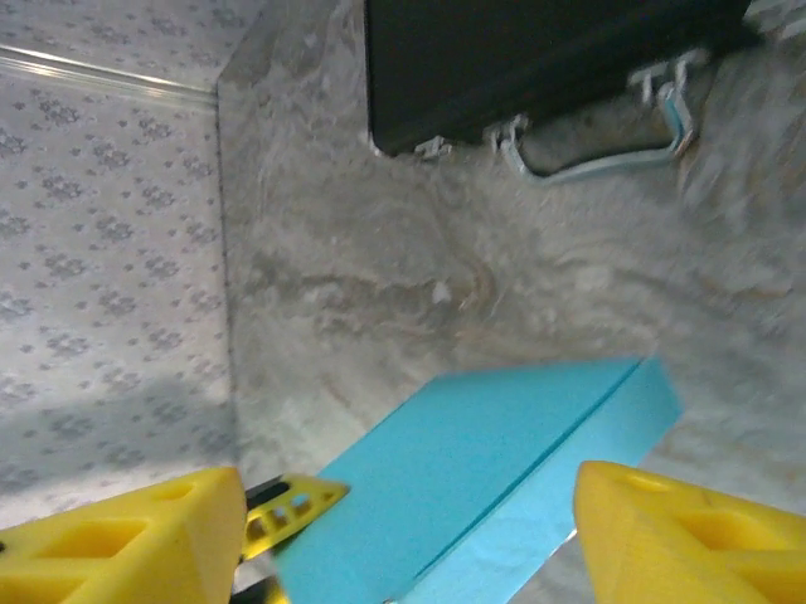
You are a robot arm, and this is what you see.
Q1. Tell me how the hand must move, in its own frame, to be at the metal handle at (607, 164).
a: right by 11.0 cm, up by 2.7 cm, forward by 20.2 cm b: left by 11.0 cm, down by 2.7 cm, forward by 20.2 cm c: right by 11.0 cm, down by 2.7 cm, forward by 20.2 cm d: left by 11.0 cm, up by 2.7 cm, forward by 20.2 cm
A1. a

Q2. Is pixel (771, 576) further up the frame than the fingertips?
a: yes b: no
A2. b

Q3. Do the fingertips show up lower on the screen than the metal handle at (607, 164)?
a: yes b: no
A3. a

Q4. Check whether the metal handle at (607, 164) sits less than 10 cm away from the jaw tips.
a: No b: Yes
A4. a

